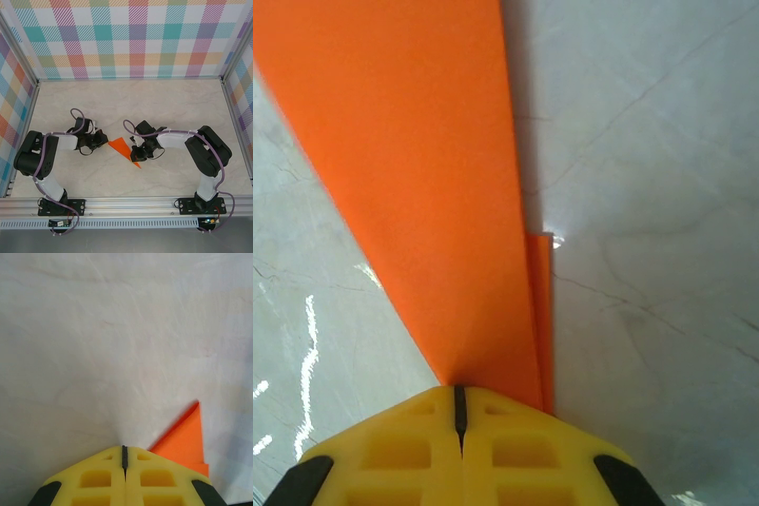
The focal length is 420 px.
**Question:** how much to nudge the hand left or right for the paper near column 430, row 179
**Answer:** Left: 0.6 cm.

**Question:** vertical distance from gripper axis to the paper near column 430, row 179 (tool frame)?
1: up: 5.2 cm
2: down: 5.2 cm
**Answer:** 1

**Question:** what is distance of the paper near column 430, row 179 to the camera
1: 30.7 cm
2: 19.1 cm
3: 11.9 cm
4: 7.4 cm
**Answer:** 4

